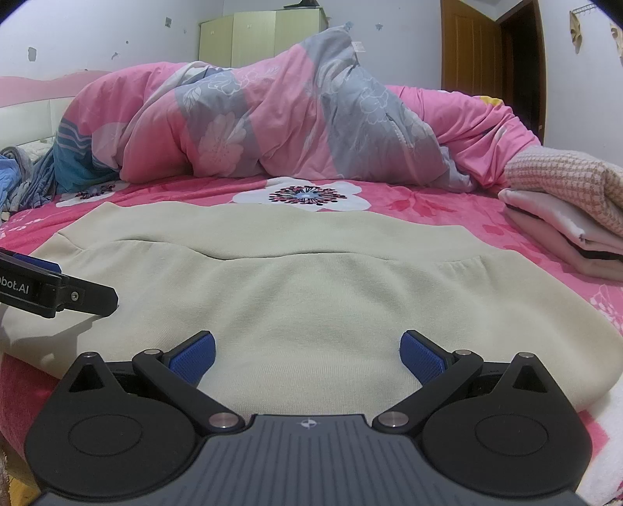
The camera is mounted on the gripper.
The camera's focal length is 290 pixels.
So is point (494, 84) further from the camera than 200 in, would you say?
no

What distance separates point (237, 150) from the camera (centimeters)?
The depth is 54.9 cm.

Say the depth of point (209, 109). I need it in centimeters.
48.8 cm, roughly.

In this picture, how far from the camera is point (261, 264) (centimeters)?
About 19.2 cm.

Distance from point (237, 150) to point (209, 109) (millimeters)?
Best guess: 105 mm.

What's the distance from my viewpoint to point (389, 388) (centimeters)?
That's 11.5 cm.

